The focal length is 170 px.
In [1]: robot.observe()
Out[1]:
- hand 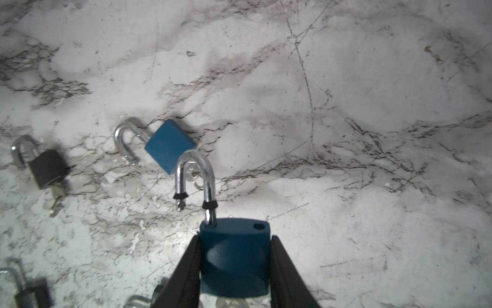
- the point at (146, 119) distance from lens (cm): 17
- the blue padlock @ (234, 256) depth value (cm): 8
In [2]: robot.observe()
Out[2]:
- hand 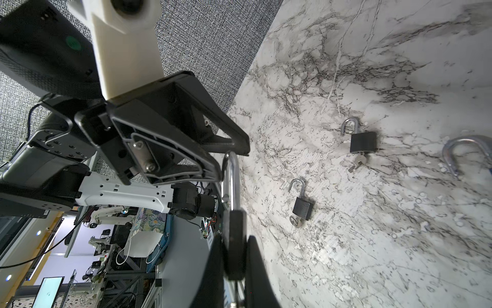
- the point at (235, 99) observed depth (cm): 68
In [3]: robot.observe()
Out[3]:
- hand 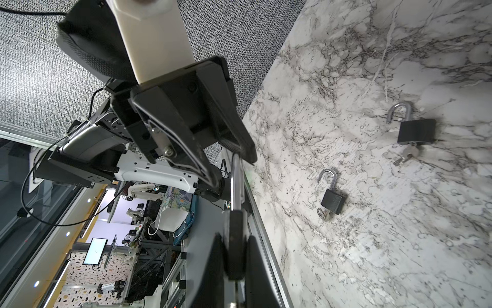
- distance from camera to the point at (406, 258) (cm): 20
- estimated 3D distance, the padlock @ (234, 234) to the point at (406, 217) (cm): 24
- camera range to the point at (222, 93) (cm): 12
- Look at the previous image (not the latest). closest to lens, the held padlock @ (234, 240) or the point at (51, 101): held padlock @ (234, 240)
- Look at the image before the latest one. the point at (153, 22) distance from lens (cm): 11
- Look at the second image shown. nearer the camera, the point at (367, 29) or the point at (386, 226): point at (386, 226)
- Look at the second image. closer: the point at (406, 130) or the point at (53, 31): point at (53, 31)
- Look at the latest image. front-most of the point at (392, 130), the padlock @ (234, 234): padlock @ (234, 234)
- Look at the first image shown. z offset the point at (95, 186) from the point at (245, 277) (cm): 10
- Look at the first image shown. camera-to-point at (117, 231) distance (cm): 18
